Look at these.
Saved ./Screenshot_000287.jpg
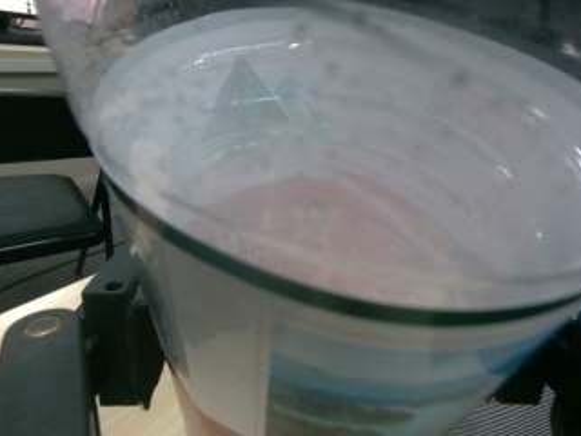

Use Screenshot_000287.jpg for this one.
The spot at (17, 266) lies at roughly 1.40 m from the camera.
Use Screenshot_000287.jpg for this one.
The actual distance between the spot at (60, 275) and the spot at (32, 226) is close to 0.57 m.
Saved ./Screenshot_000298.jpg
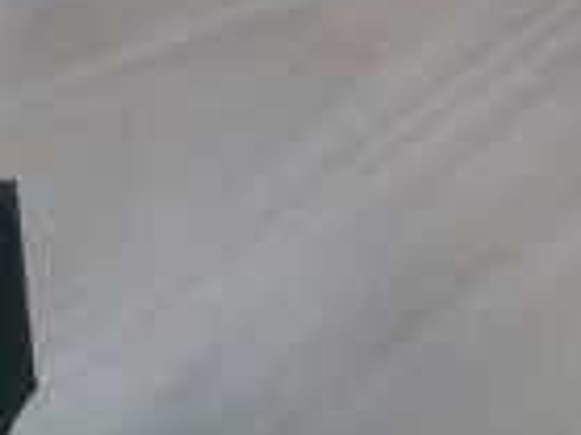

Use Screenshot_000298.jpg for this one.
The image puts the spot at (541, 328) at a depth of 0.16 m.
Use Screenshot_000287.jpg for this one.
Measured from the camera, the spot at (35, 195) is 1.05 m away.
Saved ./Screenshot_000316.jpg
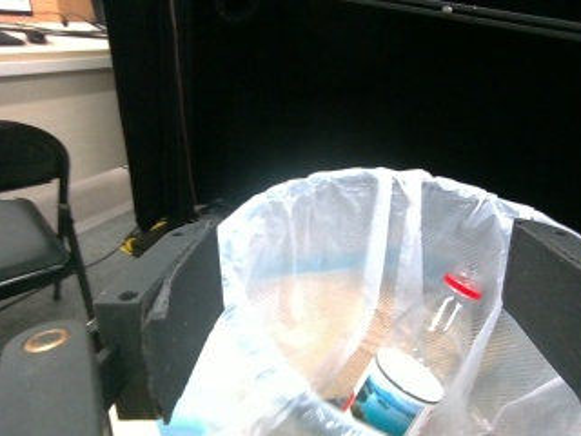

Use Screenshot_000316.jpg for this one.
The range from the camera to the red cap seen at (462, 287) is 0.30 m.
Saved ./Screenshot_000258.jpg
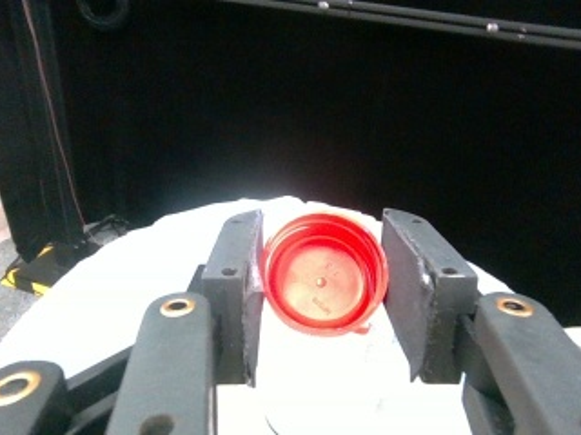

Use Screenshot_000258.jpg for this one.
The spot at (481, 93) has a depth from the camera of 1.03 m.
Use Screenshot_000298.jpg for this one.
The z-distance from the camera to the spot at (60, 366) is 0.14 m.
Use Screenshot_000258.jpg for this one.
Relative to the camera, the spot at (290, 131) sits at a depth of 1.25 m.
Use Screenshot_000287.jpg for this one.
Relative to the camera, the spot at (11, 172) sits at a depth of 1.38 m.
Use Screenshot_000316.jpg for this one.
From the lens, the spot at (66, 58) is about 1.47 m away.
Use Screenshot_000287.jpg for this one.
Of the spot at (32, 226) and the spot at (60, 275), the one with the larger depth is the spot at (60, 275).
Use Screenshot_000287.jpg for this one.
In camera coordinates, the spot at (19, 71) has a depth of 1.25 m.
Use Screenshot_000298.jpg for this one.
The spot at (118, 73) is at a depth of 0.17 m.
